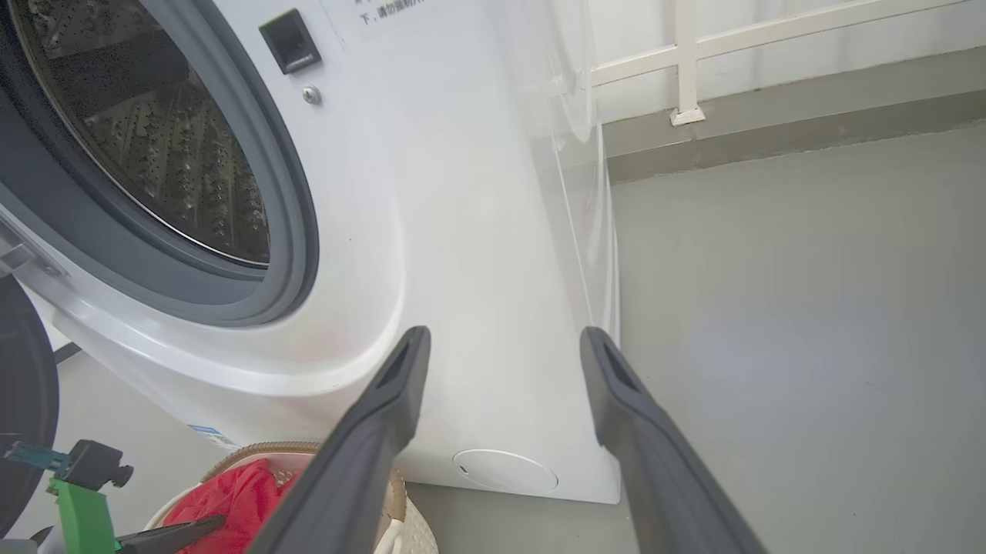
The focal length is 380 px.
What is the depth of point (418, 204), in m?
0.17
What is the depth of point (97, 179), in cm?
32.4
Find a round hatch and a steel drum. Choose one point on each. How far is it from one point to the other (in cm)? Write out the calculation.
Round hatch: pixel (504, 472), depth ≈ 34.3 cm
Steel drum: pixel (154, 139), depth ≈ 42.4 cm
Gap across the image ≈ 52.4 cm
Depth gap = 42.4 − 34.3 = 8.1 cm
Total distance = √(gap across the image² + depth gap²) = √(52.4² + 8.1²) = 53.0 cm
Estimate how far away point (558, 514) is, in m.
0.36
